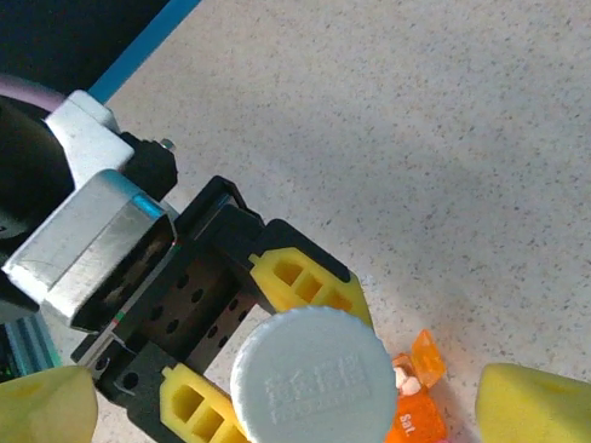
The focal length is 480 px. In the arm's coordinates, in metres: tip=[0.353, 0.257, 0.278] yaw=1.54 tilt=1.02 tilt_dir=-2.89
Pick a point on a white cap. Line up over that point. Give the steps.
White cap: pixel (313, 380)
Going straight down, the gripper lands at: (332, 403)
Error right in the image ≈ -0.004 m
Error up in the image ≈ 0.006 m
Image right, in the arm's axes = (cos(yaw), sin(yaw)) = (cos(1.54), sin(1.54)) = (0.031, 1.000)
Image up, in the arm's axes = (-sin(yaw), cos(yaw)) = (-1.000, 0.031)
Move = error right × image right + error up × image up = -0.004 × (0.031, 1.000) + 0.006 × (-1.000, 0.031) = (-0.006, -0.004) m
Goal = tip + move = (0.353, 0.257) + (-0.006, -0.004) = (0.347, 0.253) m
Distance to move = √((-0.006)² + (-0.004)²) = 0.007 m
Already lined up (within 0.02 m)? 0.007 < 0.02, so yes
